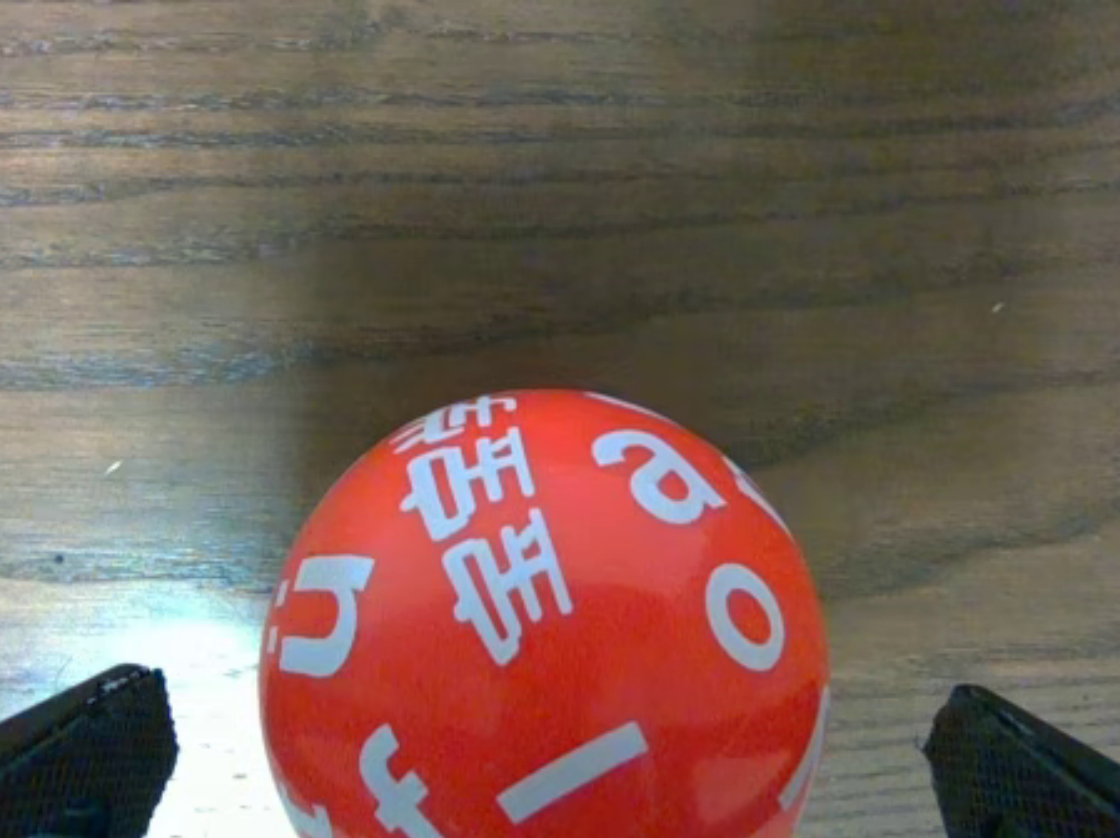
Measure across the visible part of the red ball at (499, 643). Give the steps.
True size ≈ 5.5 cm
Endpoints: (265, 643), (824, 643)
Apparent size = 824 - 265 = 559 px
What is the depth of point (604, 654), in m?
0.068
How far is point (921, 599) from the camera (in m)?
0.132
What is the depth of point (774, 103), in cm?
12.4
